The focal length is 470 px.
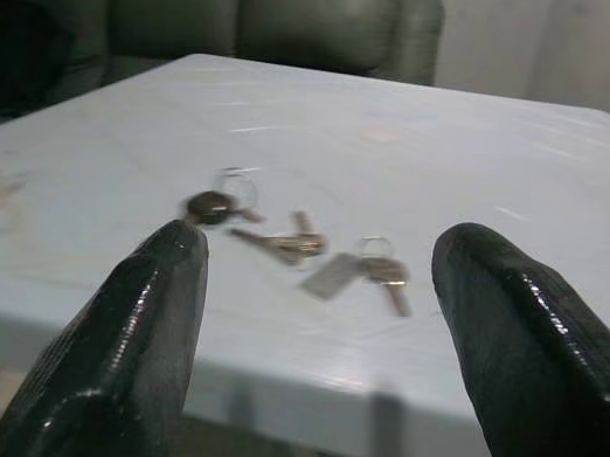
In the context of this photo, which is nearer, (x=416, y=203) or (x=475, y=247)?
(x=475, y=247)

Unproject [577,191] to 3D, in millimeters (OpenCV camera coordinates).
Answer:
(246, -34, 440)

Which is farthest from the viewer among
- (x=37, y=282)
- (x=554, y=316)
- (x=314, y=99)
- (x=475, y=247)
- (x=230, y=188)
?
(x=314, y=99)

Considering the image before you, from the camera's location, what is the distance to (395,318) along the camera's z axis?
0.795 ft

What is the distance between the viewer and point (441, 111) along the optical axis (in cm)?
70.9

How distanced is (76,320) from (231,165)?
0.346 meters

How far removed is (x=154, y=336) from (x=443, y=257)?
0.200ft

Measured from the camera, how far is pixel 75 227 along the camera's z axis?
0.288 metres

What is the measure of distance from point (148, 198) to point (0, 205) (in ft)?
0.305

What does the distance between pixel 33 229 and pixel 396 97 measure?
0.606 metres

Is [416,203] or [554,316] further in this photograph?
[416,203]

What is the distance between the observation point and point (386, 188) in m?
0.394

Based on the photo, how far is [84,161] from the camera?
378 mm

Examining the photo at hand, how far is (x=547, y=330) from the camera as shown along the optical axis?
6.7 centimetres

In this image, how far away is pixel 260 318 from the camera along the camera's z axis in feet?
0.758

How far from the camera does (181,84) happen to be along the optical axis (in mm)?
685

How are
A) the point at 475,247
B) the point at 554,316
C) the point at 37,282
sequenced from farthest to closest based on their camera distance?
1. the point at 37,282
2. the point at 475,247
3. the point at 554,316

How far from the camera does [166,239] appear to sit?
0.088m

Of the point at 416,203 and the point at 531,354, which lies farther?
the point at 416,203

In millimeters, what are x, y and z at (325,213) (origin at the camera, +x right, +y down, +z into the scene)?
(14, -11, 336)

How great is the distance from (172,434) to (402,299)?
0.640ft

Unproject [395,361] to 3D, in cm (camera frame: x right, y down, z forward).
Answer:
(4.0, 5.9, 21.6)

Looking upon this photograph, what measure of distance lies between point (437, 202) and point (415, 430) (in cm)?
22.0
